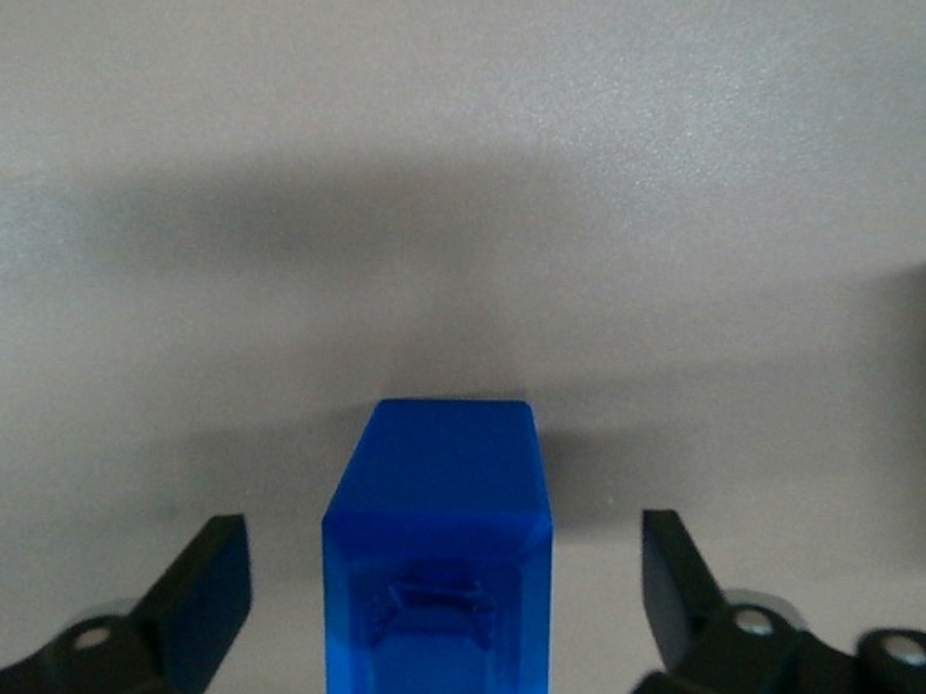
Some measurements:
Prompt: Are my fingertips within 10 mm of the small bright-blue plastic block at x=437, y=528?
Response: no

